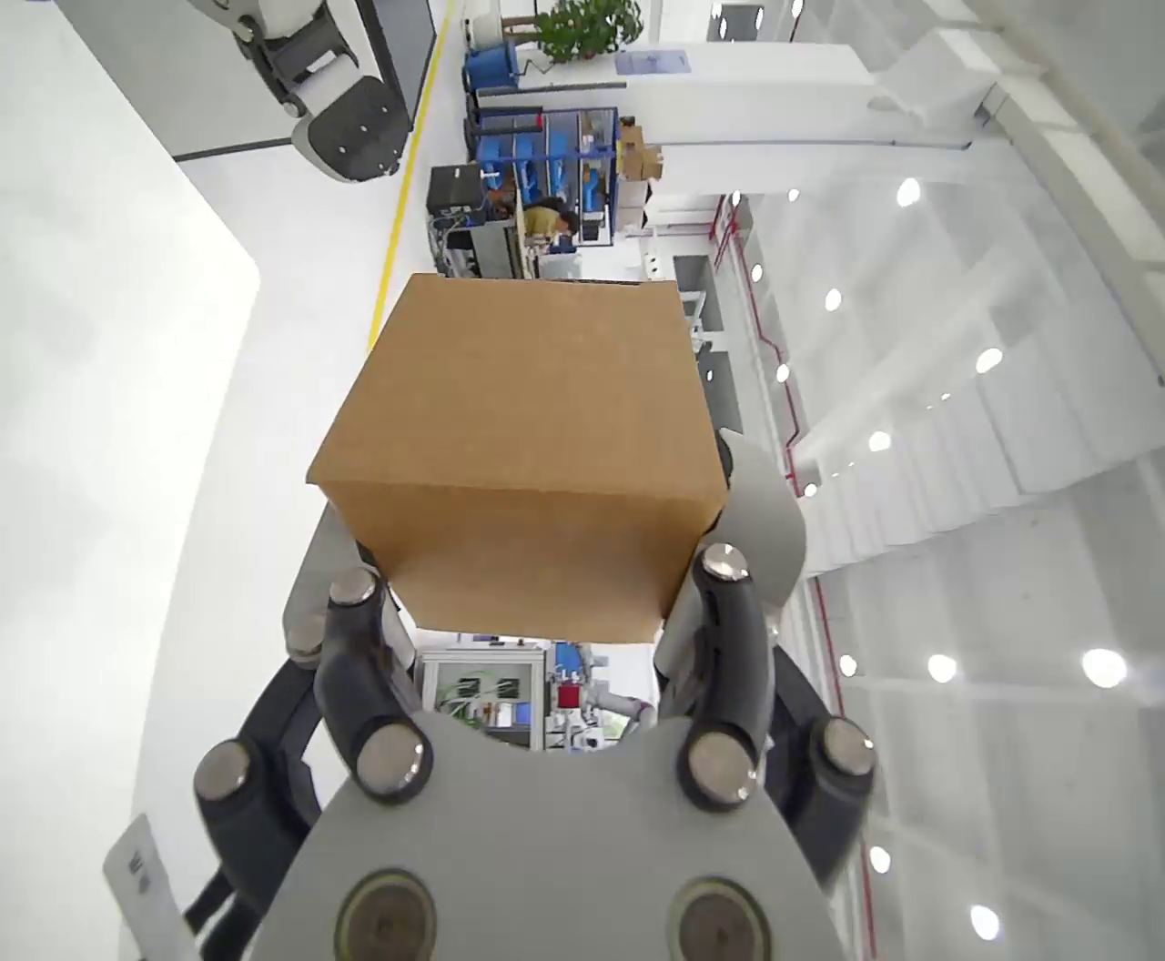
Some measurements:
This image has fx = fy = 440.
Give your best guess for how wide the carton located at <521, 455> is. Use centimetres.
Approximately 7.7 centimetres

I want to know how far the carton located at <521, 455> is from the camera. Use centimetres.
Approximately 8.4 centimetres

